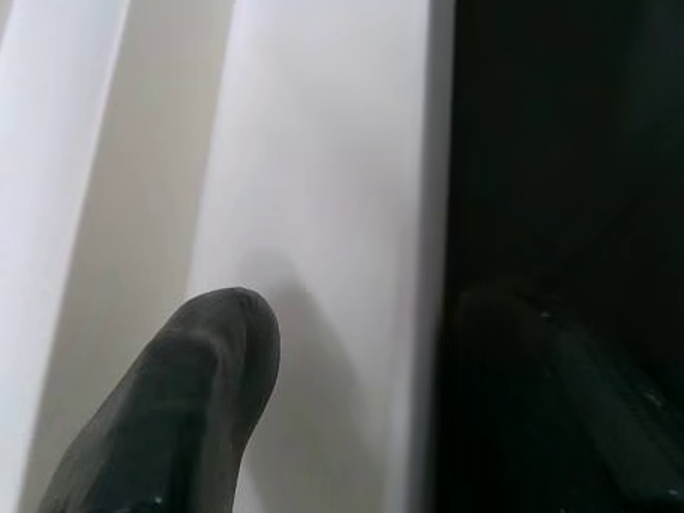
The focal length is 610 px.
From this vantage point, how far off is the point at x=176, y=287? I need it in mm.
About 133 millimeters.
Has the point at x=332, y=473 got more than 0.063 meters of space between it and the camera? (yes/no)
Yes.
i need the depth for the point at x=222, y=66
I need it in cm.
About 15.4 centimeters.
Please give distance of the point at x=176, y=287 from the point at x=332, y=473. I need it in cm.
About 5.8 centimeters.
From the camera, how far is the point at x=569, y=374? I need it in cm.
About 6.9 centimeters.
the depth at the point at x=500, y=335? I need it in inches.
About 3.2 inches.
